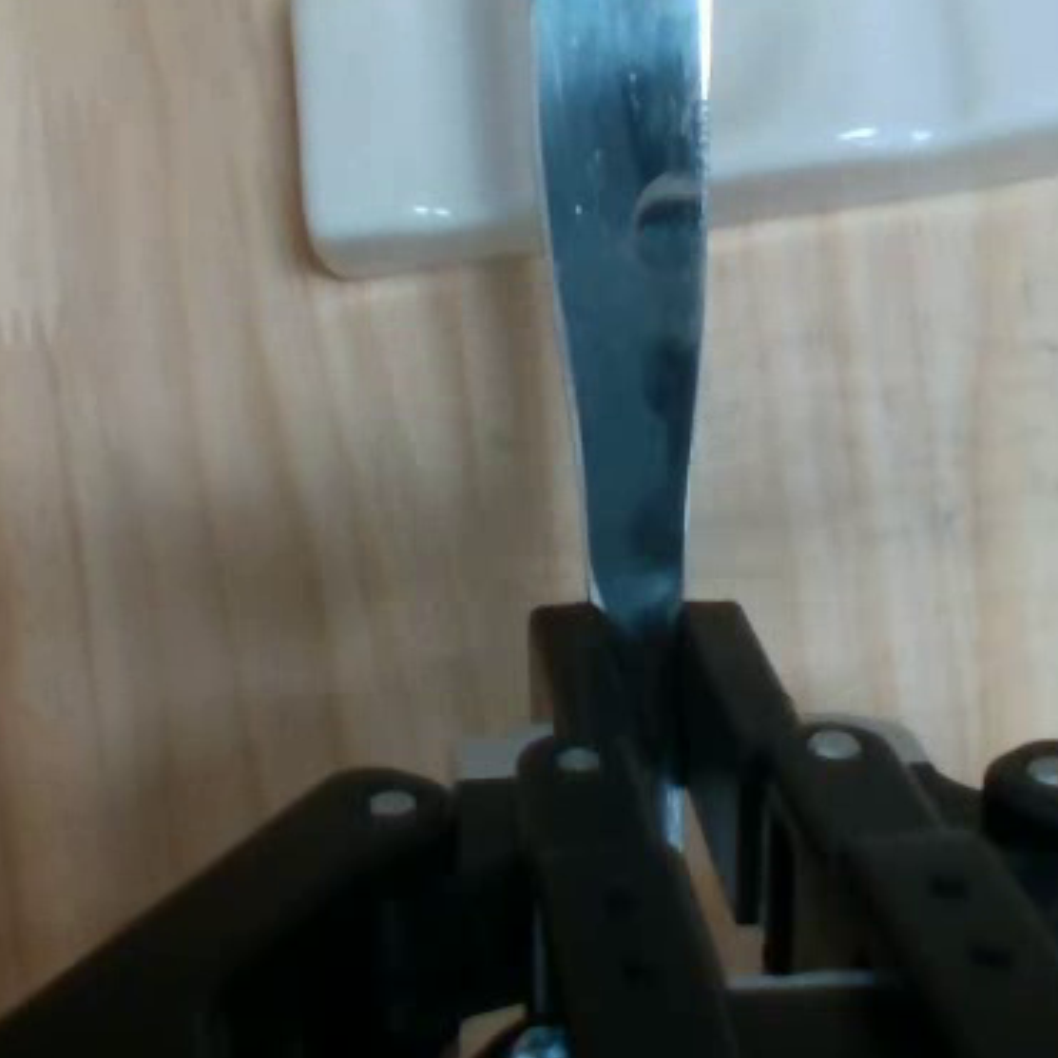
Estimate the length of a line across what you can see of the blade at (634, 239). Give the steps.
Real size: about 1.6 cm
Edge pixels: (551, 239), (705, 239)
Size in the image = 705 - 551 = 154 px
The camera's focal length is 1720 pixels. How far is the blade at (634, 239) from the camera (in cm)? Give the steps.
Distance = focal length * real size / size in the image = 1720 * 1.6 / 154 = 17.9 cm
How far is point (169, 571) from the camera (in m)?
0.25
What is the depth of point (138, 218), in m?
0.25
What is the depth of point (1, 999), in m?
0.26
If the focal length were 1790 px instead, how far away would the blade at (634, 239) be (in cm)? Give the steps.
Distance = focal length * real size / size in the image = 1790 * 1.6 / 154 = 18.6 cm
